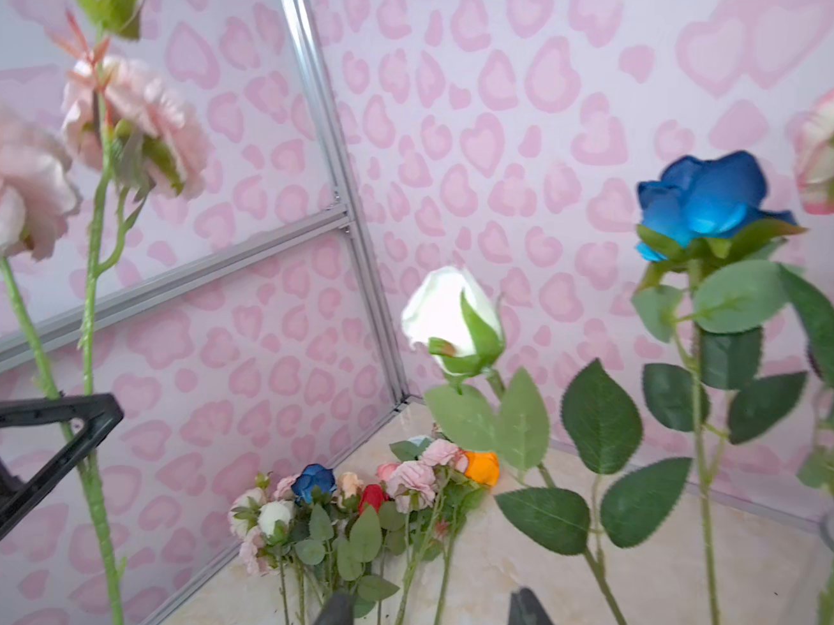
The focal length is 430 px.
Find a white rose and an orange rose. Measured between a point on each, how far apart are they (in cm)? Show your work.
White rose: pixel (433, 316), depth ≈ 22.8 cm
Orange rose: pixel (480, 472), depth ≈ 67.3 cm
Difference across the image ≈ 19.5 cm
Depth difference = 67.3 − 22.8 = 44.5 cm
Total distance = √(difference across the image² + depth difference²) = √(19.5² + 44.5²) = 48.6 cm
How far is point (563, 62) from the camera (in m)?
0.498
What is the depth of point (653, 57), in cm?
44.5
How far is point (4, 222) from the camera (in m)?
0.197
